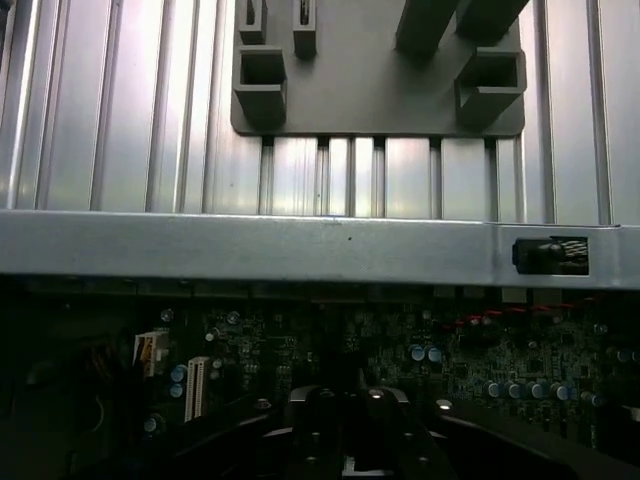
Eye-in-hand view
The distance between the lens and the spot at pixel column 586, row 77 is 285mm.
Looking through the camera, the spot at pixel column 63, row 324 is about 172mm away.
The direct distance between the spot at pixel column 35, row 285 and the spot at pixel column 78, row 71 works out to 215mm.
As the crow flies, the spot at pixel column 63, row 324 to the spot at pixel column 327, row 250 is 140mm.
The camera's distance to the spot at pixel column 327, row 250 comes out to 99mm.
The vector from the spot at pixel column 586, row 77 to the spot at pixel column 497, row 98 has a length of 99mm.
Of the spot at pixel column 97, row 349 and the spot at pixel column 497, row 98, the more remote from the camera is the spot at pixel column 497, row 98.
